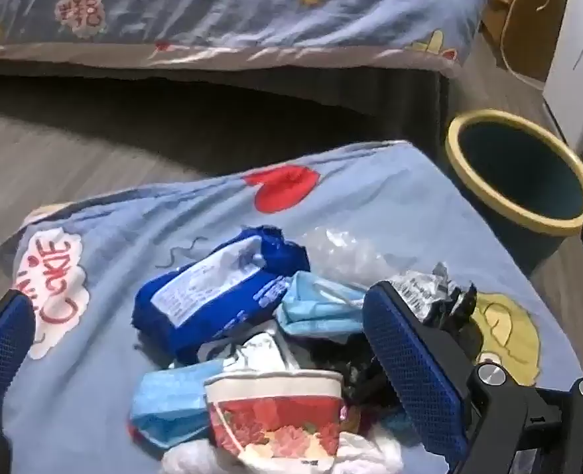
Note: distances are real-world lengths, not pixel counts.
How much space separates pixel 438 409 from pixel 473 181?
17.91 inches

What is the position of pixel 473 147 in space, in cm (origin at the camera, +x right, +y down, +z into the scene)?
(30.4, -13.2, 61.4)

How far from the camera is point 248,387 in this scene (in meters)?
0.250

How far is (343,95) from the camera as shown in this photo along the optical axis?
750 millimetres

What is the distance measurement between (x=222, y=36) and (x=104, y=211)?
1.502ft

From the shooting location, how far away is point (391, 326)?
0.103m

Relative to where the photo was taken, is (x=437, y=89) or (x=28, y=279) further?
(x=437, y=89)

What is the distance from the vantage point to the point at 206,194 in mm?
435

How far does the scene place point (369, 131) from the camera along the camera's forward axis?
994mm

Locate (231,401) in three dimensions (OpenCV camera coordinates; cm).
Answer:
(-3.3, 10.4, 24.2)

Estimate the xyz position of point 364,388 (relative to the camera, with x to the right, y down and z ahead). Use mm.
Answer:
(56, 109, 278)

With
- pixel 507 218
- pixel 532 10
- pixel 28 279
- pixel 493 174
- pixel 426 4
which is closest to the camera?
pixel 28 279

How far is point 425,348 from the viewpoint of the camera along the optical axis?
0.090m

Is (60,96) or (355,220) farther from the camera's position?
(60,96)

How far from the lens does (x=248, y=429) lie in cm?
23.6

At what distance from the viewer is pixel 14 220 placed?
27.25 inches

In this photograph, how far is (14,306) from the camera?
8.6cm

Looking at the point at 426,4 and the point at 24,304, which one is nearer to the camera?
the point at 24,304

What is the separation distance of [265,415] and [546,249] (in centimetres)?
44.6

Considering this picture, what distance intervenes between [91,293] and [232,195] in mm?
186

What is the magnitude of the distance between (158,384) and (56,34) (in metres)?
0.891

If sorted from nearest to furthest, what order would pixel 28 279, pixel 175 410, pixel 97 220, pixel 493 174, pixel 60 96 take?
pixel 175 410 → pixel 28 279 → pixel 97 220 → pixel 493 174 → pixel 60 96

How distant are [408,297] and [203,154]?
2.204 ft
